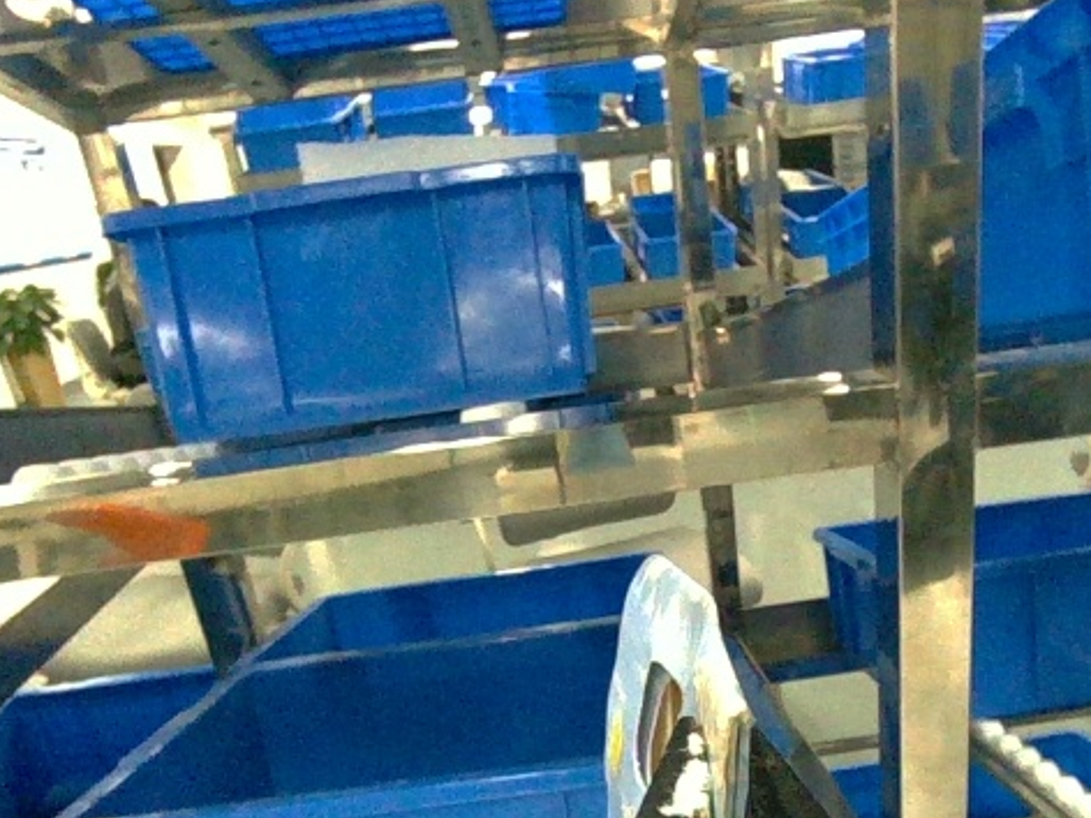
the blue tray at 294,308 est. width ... 171 millimetres
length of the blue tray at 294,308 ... 326 millimetres
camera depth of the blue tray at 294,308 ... 691 millimetres
